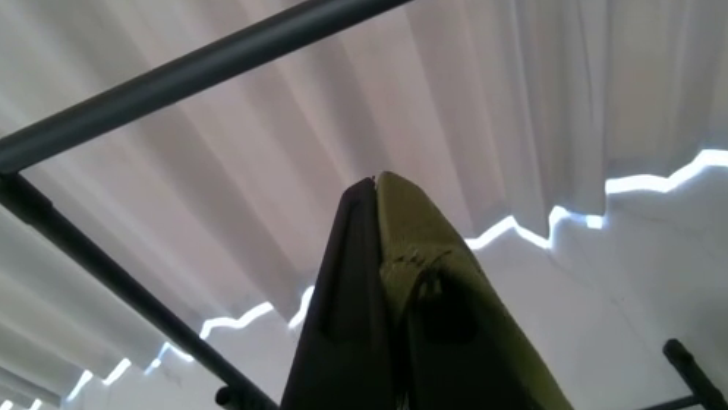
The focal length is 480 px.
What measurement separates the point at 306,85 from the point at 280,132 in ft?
0.46

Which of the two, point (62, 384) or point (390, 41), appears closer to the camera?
point (390, 41)

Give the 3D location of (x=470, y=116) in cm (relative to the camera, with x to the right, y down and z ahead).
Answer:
(26.9, -22.3, 121.4)

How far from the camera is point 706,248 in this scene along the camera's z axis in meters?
1.29

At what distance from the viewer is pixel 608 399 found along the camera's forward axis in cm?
112.8

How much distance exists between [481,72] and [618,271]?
673 mm

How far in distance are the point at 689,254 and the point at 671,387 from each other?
378 mm

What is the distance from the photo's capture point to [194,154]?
112.8 cm

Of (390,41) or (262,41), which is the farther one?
(390,41)

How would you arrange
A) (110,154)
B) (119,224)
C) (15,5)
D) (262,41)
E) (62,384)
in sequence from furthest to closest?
(62,384) → (119,224) → (110,154) → (15,5) → (262,41)

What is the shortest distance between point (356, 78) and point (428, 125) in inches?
9.20

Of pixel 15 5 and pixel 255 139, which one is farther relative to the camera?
pixel 255 139

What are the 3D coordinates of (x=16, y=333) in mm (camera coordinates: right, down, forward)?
(-1097, 406, 1428)

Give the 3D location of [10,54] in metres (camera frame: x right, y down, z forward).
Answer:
(-0.691, -0.295, 0.885)

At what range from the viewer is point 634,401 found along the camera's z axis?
3.635 feet

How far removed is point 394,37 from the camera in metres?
1.03

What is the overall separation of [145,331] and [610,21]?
157.4 cm

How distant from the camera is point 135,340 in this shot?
154.1 cm

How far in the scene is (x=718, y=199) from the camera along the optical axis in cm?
136.3

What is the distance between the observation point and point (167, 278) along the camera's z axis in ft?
4.68

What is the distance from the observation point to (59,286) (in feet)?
4.32

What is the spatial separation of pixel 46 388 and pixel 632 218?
6.558 ft

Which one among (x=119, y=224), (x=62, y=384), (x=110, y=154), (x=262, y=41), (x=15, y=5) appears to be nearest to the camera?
(x=262, y=41)
